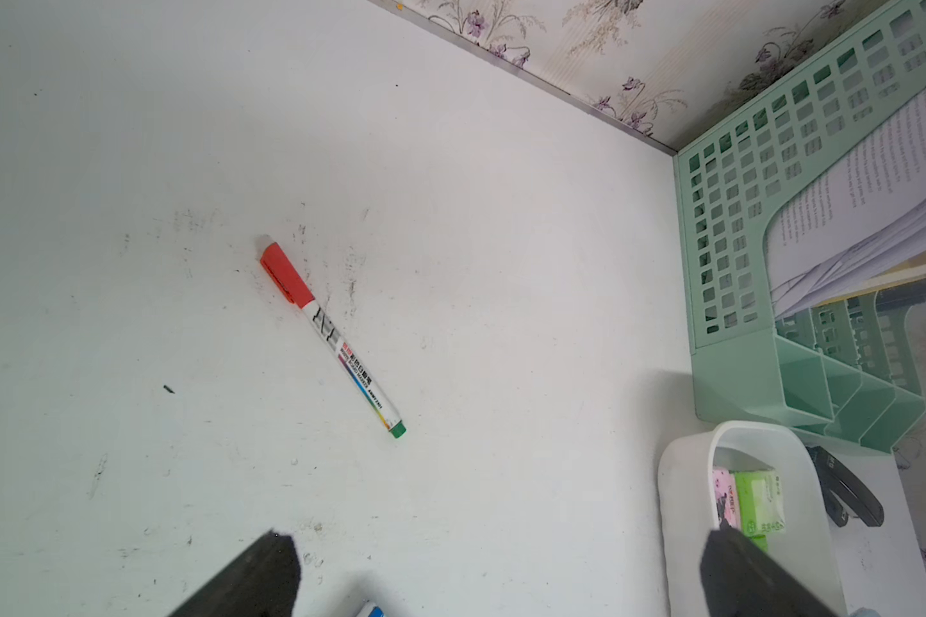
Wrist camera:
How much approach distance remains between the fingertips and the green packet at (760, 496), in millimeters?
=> Estimated 229 mm.
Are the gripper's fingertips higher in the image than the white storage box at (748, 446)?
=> No.
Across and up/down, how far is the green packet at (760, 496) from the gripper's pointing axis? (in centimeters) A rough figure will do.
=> In the gripper's own frame, pointing the fingers straight at the green packet at (760, 496) calls for a shift of 25 cm to the right and 25 cm down.
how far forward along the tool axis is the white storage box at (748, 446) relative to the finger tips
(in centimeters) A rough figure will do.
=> That'd be 27 cm.
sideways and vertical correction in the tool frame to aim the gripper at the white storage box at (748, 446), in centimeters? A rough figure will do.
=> Shift 25 cm to the right and 23 cm down.
